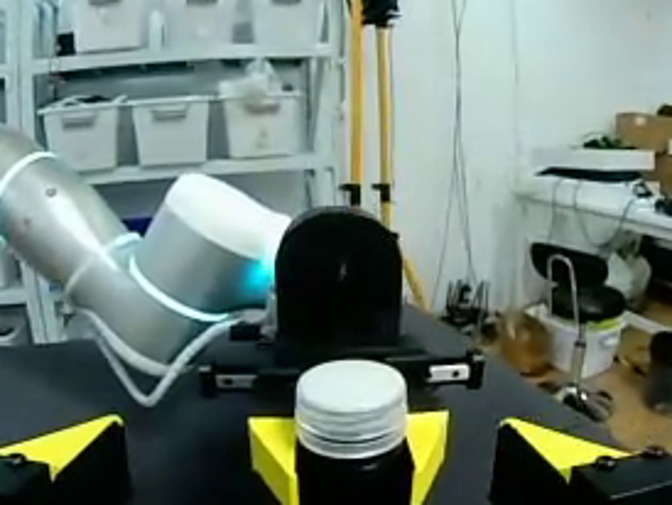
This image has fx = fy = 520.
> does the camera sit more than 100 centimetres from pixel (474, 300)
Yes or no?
Yes.
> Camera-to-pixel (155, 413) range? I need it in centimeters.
51
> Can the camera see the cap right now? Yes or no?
Yes.
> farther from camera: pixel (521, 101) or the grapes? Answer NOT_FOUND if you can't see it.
NOT_FOUND
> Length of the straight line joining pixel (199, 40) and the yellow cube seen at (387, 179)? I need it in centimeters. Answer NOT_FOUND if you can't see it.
NOT_FOUND
